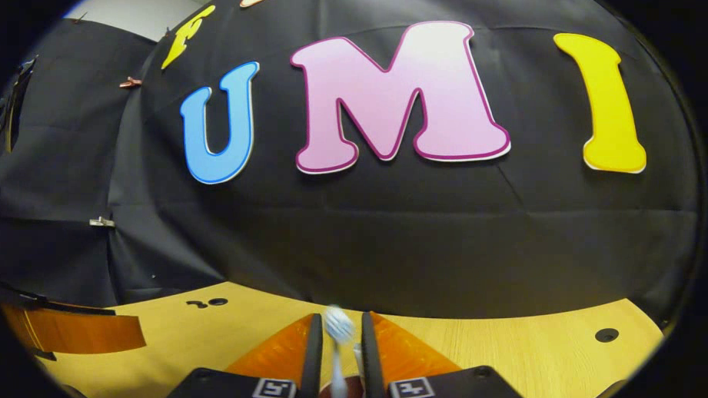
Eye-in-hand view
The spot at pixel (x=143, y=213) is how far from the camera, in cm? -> 63.1 centimetres
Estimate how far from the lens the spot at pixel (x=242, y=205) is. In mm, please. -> 546 millimetres
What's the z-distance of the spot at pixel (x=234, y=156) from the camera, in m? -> 0.511 metres
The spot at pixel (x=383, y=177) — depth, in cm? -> 40.8 centimetres
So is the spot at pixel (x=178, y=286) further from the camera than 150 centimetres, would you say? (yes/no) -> No
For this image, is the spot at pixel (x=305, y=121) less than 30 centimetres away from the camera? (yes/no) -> No
